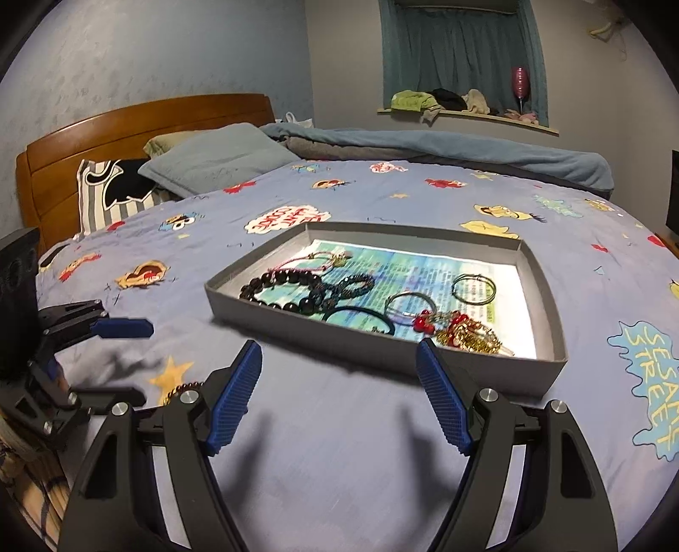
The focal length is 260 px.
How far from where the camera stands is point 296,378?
16.7 centimetres

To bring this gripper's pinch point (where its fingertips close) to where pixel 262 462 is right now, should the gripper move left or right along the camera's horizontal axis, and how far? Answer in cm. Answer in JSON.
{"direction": "left", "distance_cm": 4.2}

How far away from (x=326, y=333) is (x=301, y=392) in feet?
0.141

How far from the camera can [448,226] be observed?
382 millimetres

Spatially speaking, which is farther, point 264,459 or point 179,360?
point 179,360

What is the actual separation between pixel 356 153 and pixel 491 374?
1184 millimetres

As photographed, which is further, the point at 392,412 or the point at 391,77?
the point at 391,77

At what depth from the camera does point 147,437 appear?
56 millimetres

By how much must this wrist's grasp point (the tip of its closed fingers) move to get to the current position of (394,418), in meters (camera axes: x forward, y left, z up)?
(0.002, -0.032, -0.043)

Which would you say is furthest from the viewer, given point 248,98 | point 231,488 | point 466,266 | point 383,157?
point 248,98

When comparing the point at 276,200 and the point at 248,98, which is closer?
the point at 276,200

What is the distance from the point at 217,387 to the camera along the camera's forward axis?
0.080 meters

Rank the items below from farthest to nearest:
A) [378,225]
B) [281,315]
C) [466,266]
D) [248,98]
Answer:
[248,98], [378,225], [466,266], [281,315]

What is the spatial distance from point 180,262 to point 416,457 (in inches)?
16.21

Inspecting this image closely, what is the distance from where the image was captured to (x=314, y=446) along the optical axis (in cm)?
12.2

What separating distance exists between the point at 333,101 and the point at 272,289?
2.468 m

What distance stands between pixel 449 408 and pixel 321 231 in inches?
12.20

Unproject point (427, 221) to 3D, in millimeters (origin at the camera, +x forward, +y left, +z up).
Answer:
(404, -151, 94)

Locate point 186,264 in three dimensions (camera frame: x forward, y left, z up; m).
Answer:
(0.361, 0.234, 0.023)

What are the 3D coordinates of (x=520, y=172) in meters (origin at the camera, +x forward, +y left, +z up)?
(0.805, -0.754, 0.436)

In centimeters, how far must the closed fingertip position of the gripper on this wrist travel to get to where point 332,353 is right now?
5.0

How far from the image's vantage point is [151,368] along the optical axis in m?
0.181

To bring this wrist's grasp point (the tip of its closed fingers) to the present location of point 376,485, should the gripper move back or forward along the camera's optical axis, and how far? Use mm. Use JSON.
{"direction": "back", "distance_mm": 31}

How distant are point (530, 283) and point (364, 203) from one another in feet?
1.277

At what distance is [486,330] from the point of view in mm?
173

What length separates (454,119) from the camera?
1.730 m

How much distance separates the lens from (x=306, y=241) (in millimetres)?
366
